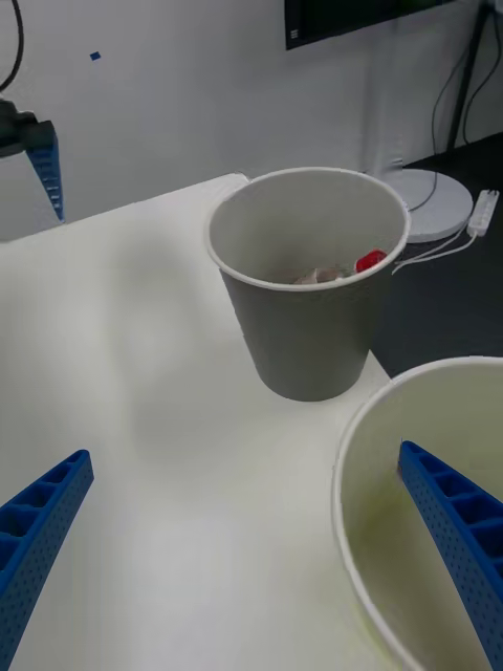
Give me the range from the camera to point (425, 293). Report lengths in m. 1.64 m.
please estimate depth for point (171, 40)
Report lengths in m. 1.45 m.
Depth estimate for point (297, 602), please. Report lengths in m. 0.40 m.
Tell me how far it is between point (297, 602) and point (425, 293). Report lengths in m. 1.48 m.
